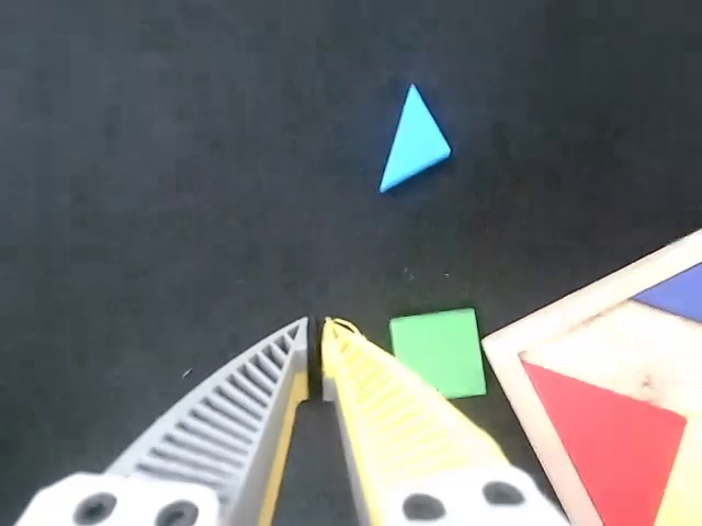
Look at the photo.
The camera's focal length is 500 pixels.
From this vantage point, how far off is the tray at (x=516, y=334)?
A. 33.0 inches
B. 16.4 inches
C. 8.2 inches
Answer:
C.
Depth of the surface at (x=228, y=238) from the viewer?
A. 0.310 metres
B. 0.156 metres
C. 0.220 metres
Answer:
C.
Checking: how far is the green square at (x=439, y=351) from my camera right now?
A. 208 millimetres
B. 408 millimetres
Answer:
A.
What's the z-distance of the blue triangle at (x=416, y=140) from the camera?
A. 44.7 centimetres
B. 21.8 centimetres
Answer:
B.
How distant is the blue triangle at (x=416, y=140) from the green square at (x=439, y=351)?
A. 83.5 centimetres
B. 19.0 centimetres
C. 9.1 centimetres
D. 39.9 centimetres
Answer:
C.
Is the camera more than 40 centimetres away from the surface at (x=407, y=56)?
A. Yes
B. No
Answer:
B.
